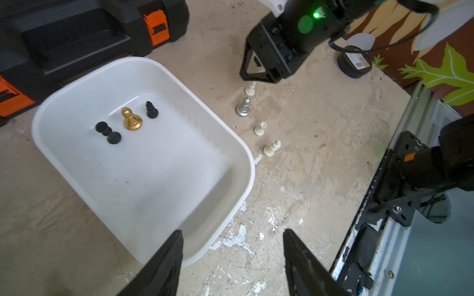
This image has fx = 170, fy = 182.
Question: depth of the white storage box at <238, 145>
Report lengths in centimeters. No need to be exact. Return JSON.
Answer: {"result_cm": 23}

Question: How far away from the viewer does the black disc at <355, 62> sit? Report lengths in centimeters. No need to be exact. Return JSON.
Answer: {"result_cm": 41}

